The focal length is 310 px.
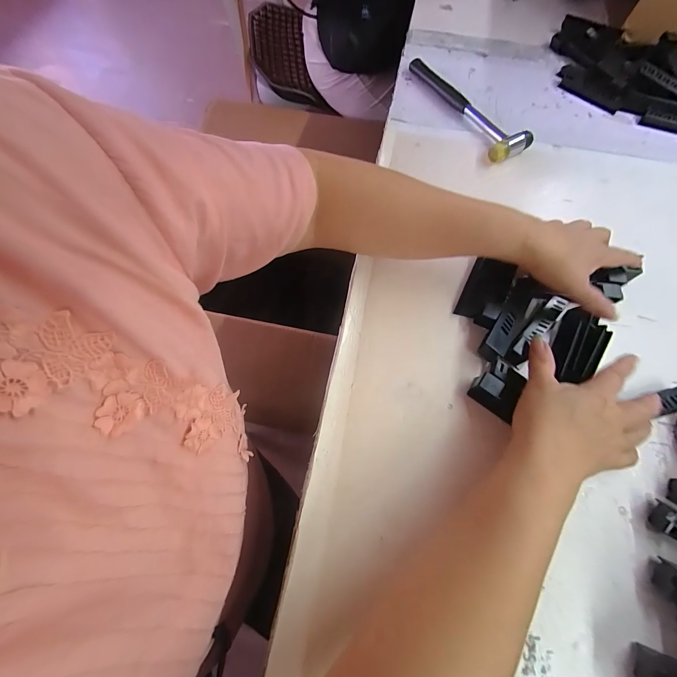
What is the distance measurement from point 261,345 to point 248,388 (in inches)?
3.51

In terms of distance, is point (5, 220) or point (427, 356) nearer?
point (5, 220)

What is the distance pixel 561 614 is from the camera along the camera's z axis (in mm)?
240

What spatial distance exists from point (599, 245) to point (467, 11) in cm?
60.0

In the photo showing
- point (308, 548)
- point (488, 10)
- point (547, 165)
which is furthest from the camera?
point (488, 10)

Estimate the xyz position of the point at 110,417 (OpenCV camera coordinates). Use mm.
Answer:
(-131, 46, 176)

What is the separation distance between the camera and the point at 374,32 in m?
0.699

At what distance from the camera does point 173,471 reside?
0.205m

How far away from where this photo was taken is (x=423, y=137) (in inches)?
17.37

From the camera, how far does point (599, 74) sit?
483 mm

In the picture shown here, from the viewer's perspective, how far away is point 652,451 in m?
0.288

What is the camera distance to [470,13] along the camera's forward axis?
0.589m

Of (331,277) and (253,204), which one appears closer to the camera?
(253,204)

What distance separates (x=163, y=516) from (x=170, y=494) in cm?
1.4

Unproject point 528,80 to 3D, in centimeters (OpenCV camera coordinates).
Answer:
(30.8, -41.8, 49.6)

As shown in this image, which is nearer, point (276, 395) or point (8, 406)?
point (8, 406)

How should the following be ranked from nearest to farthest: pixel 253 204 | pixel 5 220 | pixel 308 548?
1. pixel 5 220
2. pixel 253 204
3. pixel 308 548

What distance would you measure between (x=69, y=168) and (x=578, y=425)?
351 millimetres

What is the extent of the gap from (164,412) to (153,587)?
0.101 m

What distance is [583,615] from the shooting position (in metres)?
0.240

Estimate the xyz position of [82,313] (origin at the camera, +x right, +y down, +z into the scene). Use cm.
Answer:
(-12.5, -1.2, 15.0)

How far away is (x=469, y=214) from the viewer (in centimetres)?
28.4

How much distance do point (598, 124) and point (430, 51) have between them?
29.5cm
